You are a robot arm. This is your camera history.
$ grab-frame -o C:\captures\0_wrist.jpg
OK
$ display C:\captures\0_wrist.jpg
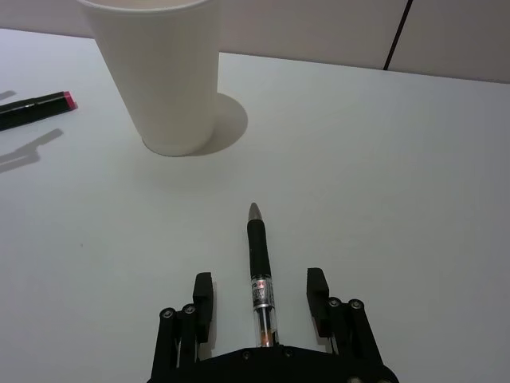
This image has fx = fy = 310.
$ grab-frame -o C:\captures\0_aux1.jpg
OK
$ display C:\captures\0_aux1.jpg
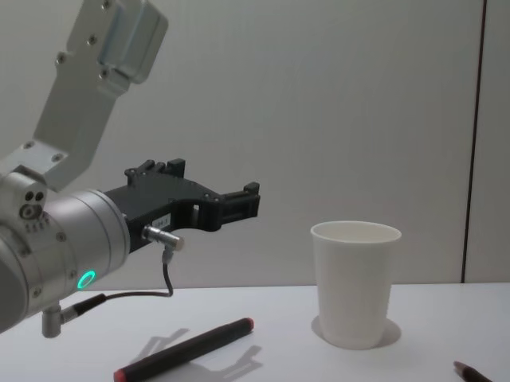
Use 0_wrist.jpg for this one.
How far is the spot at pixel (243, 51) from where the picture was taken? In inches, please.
14.5 inches.
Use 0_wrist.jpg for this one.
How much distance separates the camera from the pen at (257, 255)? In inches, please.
7.3 inches.
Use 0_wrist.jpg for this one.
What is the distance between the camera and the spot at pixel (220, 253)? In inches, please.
7.8 inches.
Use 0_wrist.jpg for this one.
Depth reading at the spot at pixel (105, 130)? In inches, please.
10.5 inches.
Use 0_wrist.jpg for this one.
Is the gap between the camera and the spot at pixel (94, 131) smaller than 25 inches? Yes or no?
Yes.
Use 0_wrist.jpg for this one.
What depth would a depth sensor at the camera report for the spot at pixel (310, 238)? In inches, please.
8.3 inches.
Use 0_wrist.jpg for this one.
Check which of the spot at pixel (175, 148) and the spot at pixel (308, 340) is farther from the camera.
The spot at pixel (175, 148).
